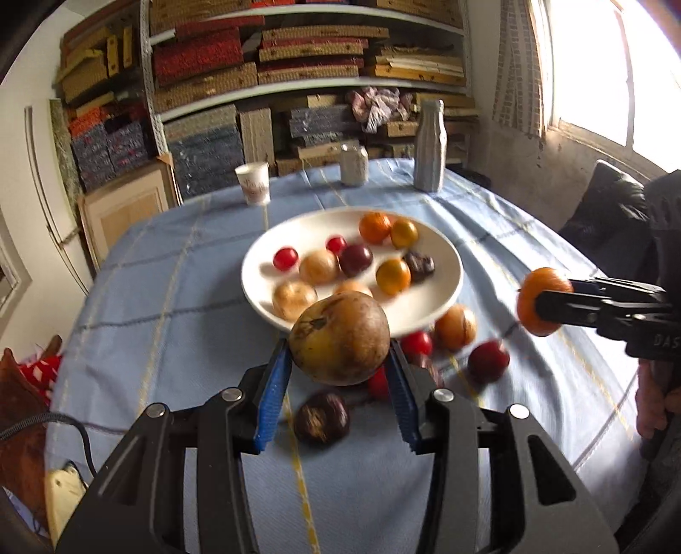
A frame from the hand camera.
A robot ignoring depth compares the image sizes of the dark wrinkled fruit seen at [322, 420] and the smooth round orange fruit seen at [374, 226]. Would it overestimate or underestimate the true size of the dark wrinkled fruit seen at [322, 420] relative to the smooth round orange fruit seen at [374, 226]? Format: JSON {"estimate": "overestimate"}
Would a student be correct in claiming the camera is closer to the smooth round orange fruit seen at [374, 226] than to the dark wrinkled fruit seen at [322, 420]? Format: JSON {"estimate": "no"}
